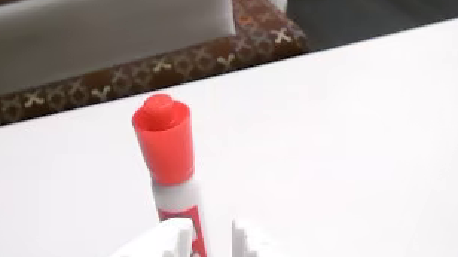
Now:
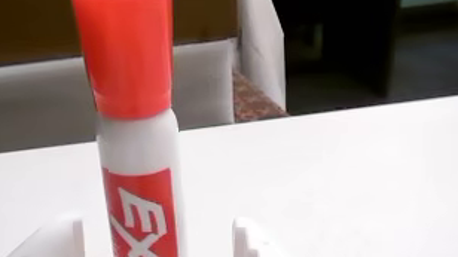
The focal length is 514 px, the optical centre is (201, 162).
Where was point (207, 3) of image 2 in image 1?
out of view
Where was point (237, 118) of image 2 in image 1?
[238, 28]
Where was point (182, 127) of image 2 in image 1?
[187, 41]
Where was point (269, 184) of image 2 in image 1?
[269, 132]
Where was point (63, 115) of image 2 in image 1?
[75, 42]
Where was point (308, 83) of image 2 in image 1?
out of view
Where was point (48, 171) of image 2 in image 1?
[87, 133]
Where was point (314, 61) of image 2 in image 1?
out of view
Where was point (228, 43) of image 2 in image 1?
out of view
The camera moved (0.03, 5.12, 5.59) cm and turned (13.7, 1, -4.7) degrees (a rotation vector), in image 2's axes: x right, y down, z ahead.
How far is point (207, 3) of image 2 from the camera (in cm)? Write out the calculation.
Match in image 1: out of view, so can't triangulate
Depth by eye: about 62.5 cm
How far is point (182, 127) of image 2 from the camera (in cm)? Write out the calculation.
Match in image 1: (187, 41)
Lens distortion: small
With the camera's turn undone = (187, 41) rotated by (-13.7, -1, 4.7) degrees = (183, 165)
Disparity in y = 165 - 127 = 38 px
Pixels from centre = 165 - 162 = 3 px
Depth = (focal length * move down - pixels from centre * move ahead) / disparity = (514 * 5.12 - 3 * 5.59) / 38 = (2631.68 - 16.77) / 38 = 2614.91 / 38 = 68.8 cm
